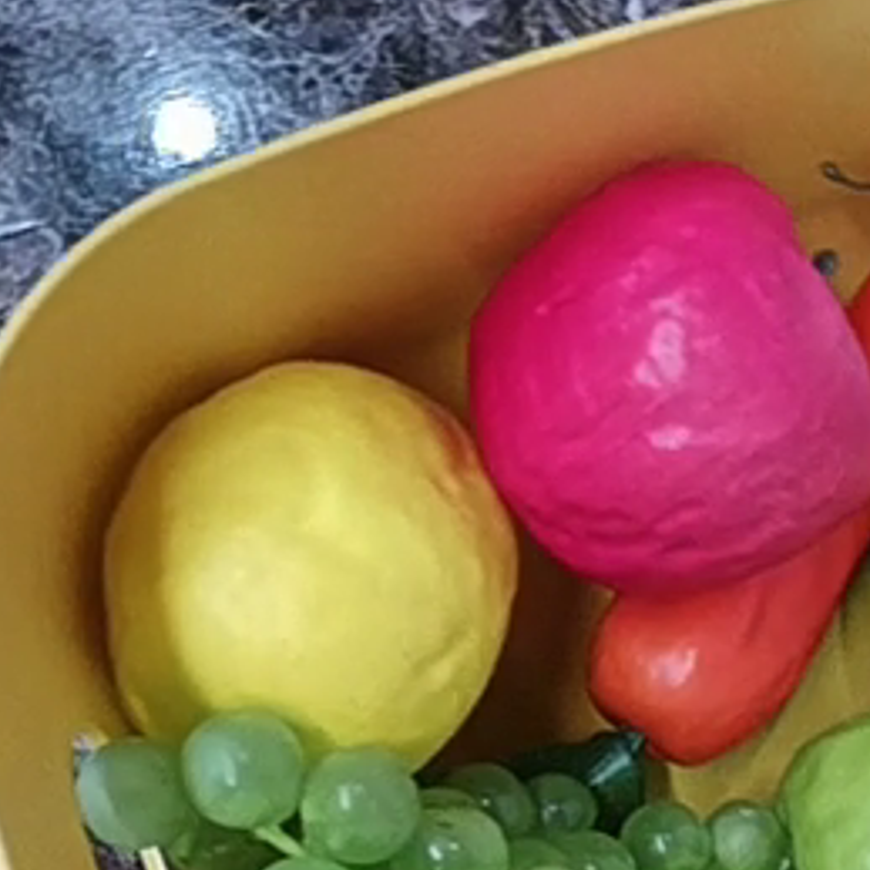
If the gripper ignored the item closer to the image's bottom edge, which of the food at 673,398 or the yellow round fruit at 314,555 would it pick? Answer: the food
Suppose the yellow round fruit at 314,555 and the food at 673,398 swapped spots. In the image, which side of the food at 673,398 would the yellow round fruit at 314,555 then be on: right or left? Answer: right
Should a rope on the food at 673,398 be pulled leftwards to centre it in the frame? Answer: yes
